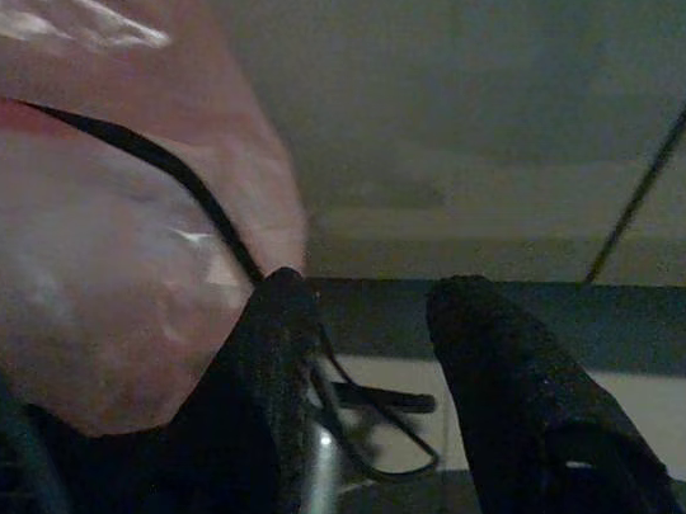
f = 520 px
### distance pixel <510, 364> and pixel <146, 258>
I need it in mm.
Looks like 126mm.

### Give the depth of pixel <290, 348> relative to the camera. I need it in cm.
Estimated at 7.5cm.

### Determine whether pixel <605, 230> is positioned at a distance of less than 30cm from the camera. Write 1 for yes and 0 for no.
0

